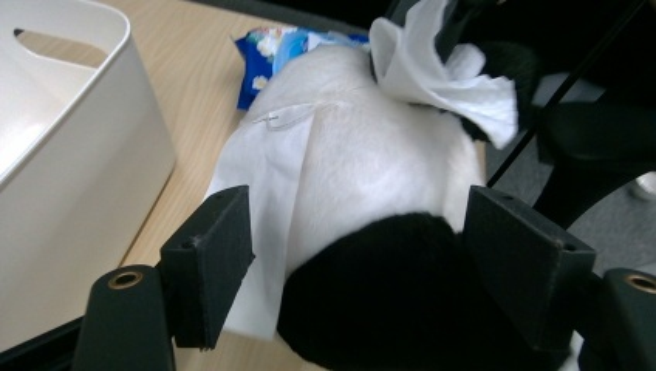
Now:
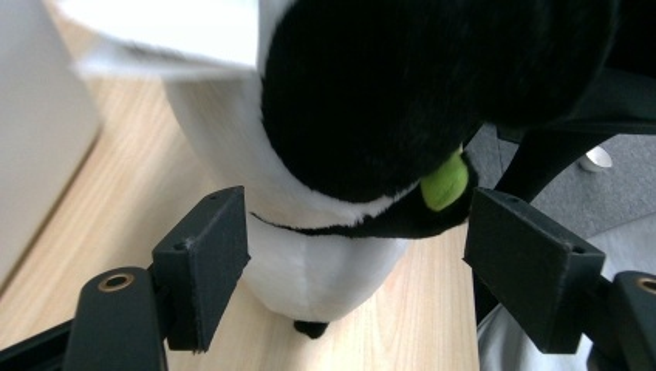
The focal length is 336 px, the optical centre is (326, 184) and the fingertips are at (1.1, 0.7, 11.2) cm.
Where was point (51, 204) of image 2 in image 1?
[137, 231]
